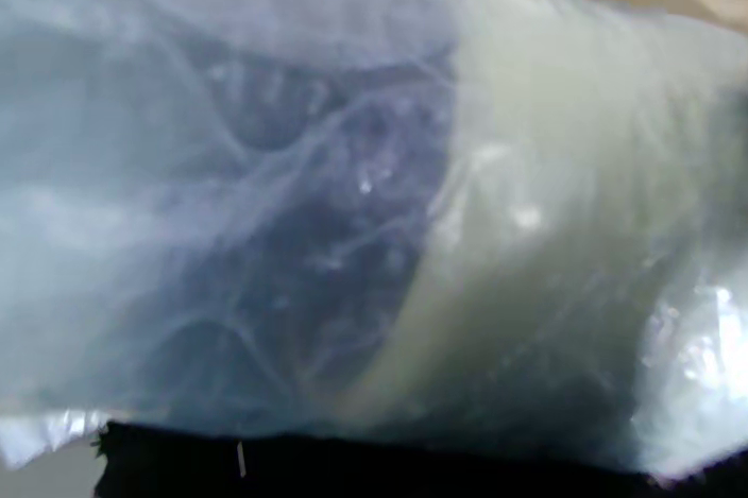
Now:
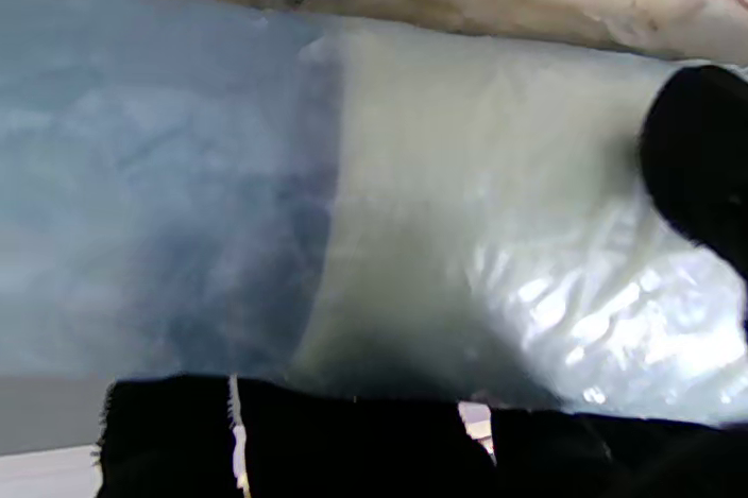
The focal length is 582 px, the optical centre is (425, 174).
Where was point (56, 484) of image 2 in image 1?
out of view
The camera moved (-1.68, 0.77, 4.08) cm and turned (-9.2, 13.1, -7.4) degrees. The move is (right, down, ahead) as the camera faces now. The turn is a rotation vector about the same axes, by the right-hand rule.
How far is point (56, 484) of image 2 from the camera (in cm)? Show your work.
Same point in image 1: out of view, so can't triangulate
Estimated depth ≈ 30.9 cm
